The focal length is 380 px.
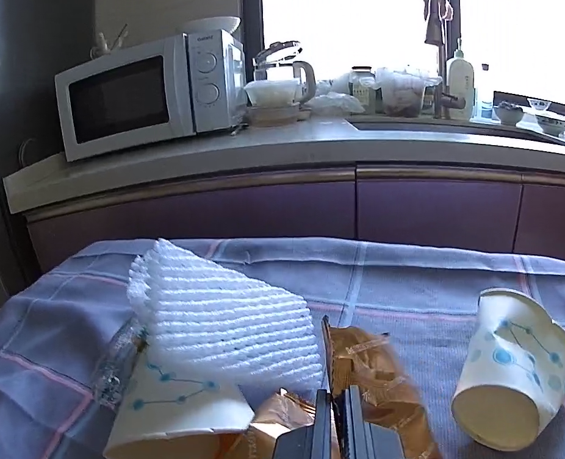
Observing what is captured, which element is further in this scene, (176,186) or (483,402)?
(176,186)

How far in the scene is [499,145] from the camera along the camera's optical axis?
0.614 m

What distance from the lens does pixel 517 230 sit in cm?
66.1

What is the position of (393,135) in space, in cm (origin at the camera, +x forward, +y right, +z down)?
(67.8, 20.4, -18.6)

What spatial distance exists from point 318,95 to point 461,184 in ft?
2.094

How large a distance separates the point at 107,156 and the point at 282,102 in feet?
1.487

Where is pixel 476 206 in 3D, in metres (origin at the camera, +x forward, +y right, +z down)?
(0.652, 0.365, -0.058)

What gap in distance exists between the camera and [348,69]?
3.881 feet

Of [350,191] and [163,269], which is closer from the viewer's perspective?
[163,269]

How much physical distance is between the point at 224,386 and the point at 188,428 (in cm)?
3.6

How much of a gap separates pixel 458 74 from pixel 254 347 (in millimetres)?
1123

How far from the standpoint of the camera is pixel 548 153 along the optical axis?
606 millimetres

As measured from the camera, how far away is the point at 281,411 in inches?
5.59

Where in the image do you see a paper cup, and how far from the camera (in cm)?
(514, 375), 14.2 cm

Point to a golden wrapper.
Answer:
(374, 375)

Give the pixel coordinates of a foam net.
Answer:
(221, 320)

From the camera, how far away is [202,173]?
2.195 ft

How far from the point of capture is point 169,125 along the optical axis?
824 mm

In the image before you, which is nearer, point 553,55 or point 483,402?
point 483,402

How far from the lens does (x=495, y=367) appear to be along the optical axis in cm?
14.9
